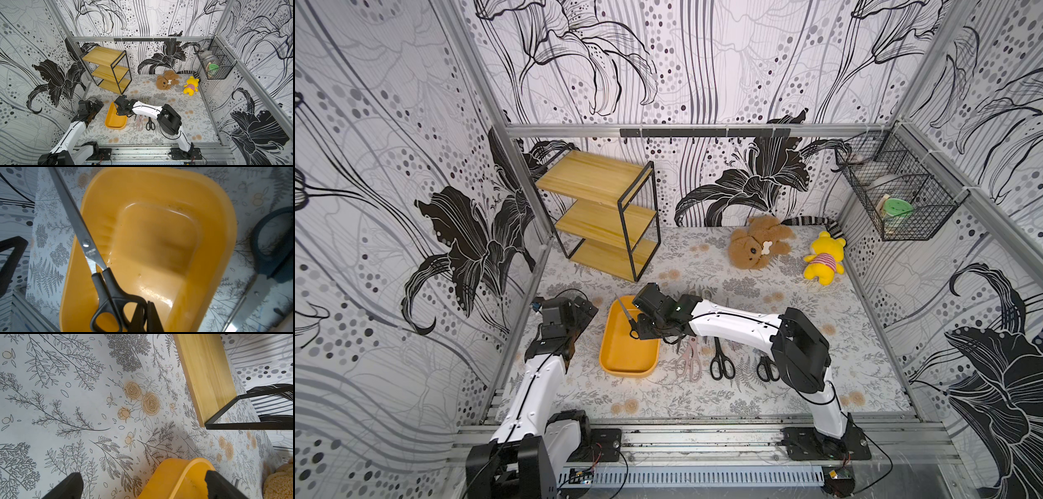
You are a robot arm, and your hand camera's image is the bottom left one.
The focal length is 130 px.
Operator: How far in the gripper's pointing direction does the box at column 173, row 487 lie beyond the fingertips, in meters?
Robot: ~0.036 m.
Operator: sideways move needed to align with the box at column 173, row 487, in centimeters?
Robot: Right: 3.8 cm.
